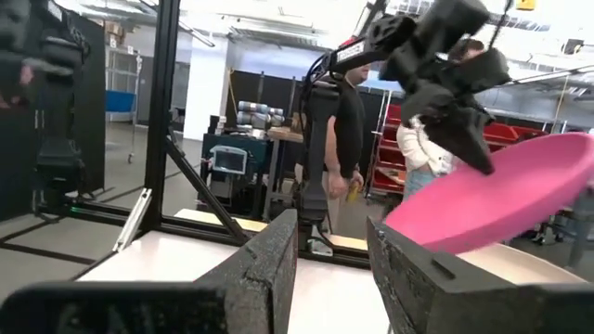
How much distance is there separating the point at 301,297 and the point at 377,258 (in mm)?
529

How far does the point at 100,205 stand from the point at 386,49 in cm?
78.7

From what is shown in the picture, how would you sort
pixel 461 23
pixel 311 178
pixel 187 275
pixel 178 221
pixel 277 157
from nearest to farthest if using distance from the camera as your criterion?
pixel 461 23
pixel 187 275
pixel 311 178
pixel 178 221
pixel 277 157

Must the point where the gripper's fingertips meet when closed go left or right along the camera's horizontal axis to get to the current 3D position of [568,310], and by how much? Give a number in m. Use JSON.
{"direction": "right", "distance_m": 0.021}

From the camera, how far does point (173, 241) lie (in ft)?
2.325

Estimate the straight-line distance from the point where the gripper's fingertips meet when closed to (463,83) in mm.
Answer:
337

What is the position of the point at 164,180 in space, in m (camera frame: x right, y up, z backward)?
(-0.339, -0.033, -0.763)

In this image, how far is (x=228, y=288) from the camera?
0.038 meters

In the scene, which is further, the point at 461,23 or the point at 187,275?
the point at 187,275

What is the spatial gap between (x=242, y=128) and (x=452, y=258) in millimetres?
3426

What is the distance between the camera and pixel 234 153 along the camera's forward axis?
10.407ft

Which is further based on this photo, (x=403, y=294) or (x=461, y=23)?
(x=461, y=23)

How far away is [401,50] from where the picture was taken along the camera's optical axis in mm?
412

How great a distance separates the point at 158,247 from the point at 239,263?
2.286ft

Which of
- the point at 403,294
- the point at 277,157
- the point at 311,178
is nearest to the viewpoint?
the point at 403,294

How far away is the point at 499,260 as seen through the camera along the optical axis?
1.302 feet

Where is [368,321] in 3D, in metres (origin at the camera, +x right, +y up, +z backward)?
(0.124, -0.274, -0.531)

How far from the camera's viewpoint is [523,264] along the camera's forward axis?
1.255 ft

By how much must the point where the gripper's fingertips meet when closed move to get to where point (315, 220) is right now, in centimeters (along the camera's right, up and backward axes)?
(3.0, -10.7, -60.9)

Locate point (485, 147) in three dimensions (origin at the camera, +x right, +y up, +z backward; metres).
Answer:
(0.221, 0.023, -0.352)

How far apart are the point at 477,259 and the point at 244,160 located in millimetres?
2863

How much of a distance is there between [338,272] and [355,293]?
0.079m

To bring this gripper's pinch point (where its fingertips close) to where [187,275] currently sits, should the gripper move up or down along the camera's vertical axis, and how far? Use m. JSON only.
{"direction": "down", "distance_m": 0.192}

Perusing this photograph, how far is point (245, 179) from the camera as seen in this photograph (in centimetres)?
323.4

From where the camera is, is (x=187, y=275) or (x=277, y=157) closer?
(x=187, y=275)

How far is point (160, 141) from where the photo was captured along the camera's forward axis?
70.1 centimetres

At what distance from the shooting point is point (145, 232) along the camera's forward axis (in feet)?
2.411
